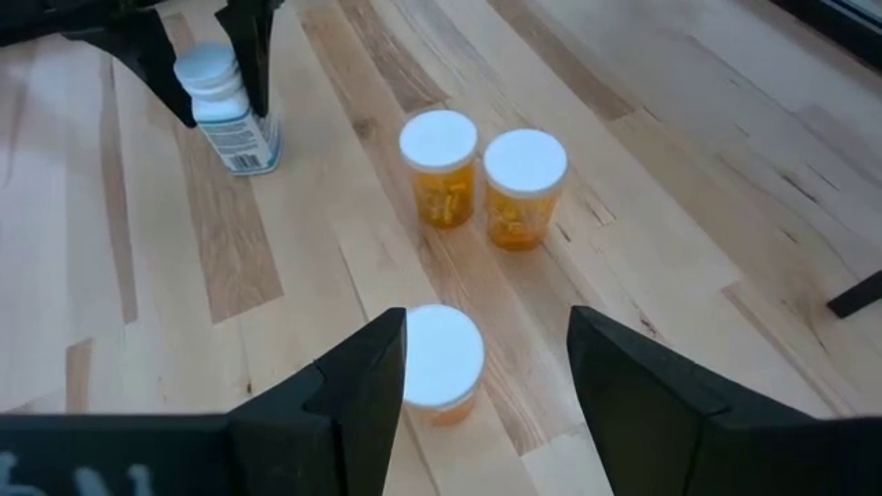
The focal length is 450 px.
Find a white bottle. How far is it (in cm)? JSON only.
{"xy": [243, 135], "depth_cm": 30.8}
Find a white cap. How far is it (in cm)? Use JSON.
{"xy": [445, 343], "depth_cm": 19.4}
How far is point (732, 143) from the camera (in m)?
0.329
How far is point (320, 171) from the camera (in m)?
0.340
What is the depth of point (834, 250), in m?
0.279
